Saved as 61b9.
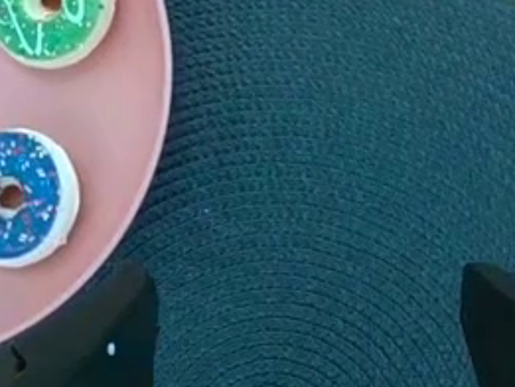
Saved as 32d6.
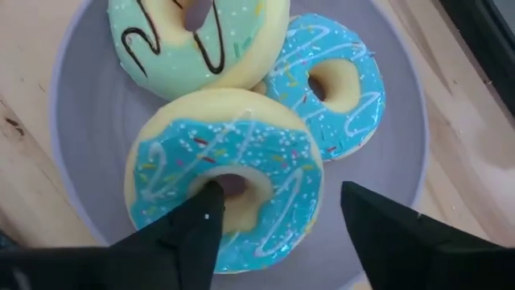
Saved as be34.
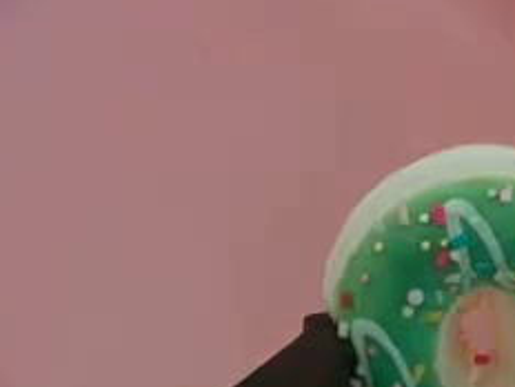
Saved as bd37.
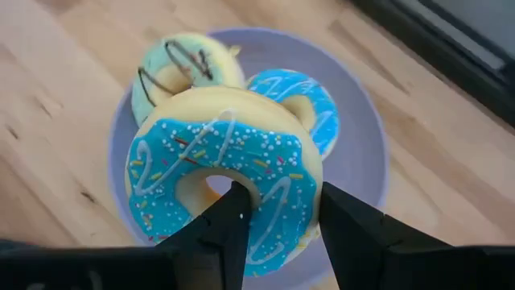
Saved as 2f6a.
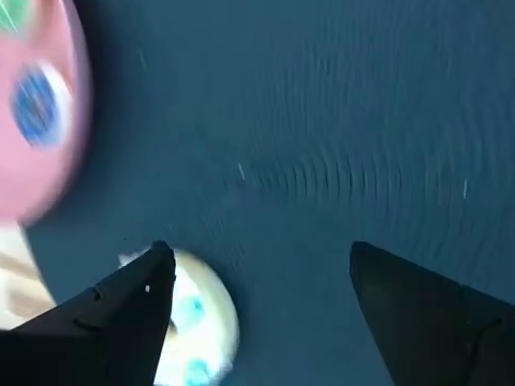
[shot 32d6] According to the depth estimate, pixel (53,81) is 106 mm from the camera.
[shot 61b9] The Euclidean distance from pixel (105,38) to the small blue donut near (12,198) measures 68 mm.
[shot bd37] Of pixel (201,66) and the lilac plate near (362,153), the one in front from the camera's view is pixel (201,66).
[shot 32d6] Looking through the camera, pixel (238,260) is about 106 mm away.
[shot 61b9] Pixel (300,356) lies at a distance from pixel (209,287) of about 43 mm.
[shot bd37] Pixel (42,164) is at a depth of 190 mm.
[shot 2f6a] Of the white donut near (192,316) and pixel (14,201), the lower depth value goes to the white donut near (192,316).
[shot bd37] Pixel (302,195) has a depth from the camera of 92 mm.
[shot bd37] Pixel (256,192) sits 92 mm from the camera.
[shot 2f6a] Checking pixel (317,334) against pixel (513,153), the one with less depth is pixel (513,153).
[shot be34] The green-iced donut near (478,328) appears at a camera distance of 92 mm.
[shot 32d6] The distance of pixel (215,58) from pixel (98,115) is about 62 mm.
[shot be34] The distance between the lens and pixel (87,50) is 168 mm.
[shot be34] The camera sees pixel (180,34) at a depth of 162 mm.
